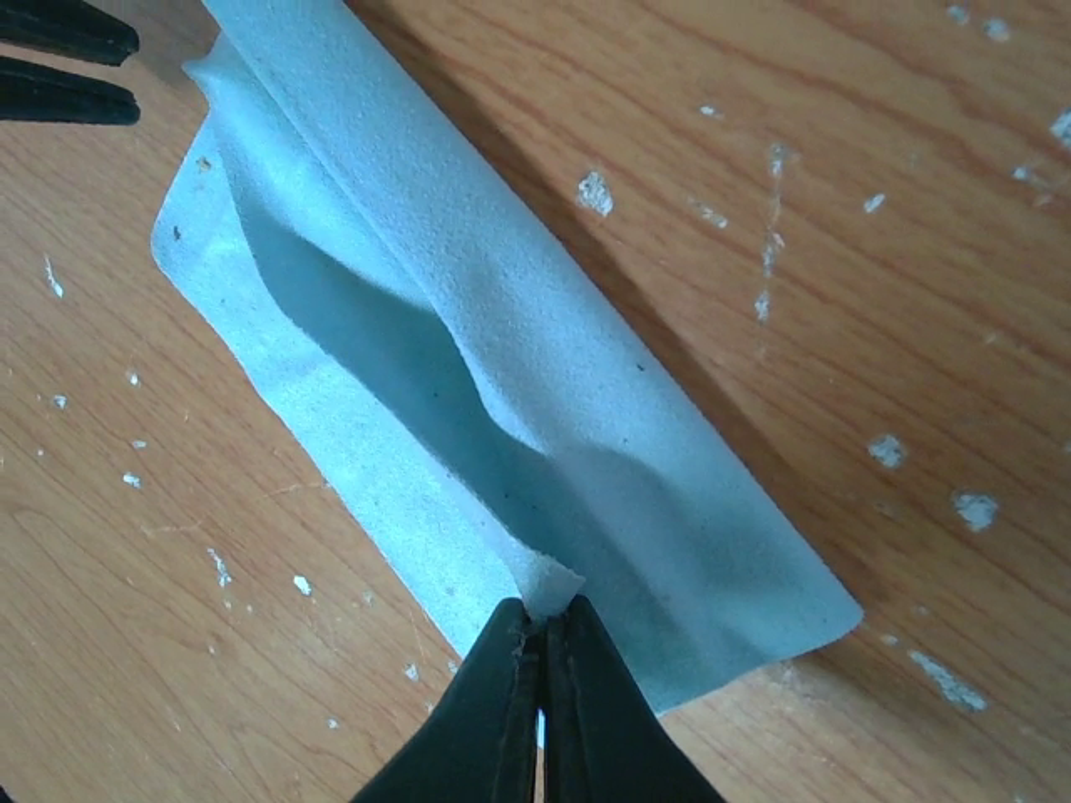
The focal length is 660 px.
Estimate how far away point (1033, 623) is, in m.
0.081
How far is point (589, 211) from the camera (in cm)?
9.4
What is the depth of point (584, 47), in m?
0.089
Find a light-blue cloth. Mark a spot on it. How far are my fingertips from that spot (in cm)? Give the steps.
Where the fingertips would meet: at (545, 621), depth ≈ 9.6 cm
Light-blue cloth: at (504, 435), depth ≈ 10.0 cm
Ahead = object depth − fingertip depth = 10.0 − 9.6 = 0.4 cm
Right of the fingertips ≈ -0.6 cm
Down from the fingertips ≈ -2.7 cm
Straight-line distance = √(ahead² + right² + down²) = √(0.4² + (-0.6)² + (-2.7)²) = 2.8 cm
